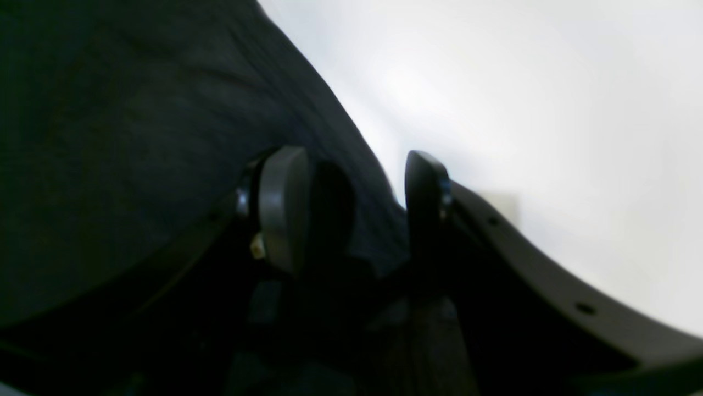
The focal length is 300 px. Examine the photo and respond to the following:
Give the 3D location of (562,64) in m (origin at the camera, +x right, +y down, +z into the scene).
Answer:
(0.091, -0.058, 0.130)

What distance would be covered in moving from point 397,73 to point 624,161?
0.341ft

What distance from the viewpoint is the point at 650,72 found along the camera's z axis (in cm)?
12.4

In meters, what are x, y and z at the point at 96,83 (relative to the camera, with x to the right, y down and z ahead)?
(-0.135, -0.060, 0.156)

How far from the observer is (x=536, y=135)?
13.1 cm

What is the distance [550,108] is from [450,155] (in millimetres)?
46

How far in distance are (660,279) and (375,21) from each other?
6.56 inches

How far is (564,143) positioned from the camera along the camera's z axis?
13.0 centimetres

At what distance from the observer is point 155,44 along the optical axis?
151 millimetres

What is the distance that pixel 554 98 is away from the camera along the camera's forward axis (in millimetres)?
130

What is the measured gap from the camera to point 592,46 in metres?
0.128

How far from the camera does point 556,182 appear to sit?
130 millimetres

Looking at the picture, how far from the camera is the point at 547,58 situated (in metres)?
0.131

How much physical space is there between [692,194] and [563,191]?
4.9cm

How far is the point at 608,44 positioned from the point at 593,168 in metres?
0.053

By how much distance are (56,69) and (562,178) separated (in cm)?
25.6

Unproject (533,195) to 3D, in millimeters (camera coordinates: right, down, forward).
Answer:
(79, -1, 132)

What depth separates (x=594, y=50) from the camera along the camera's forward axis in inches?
5.04
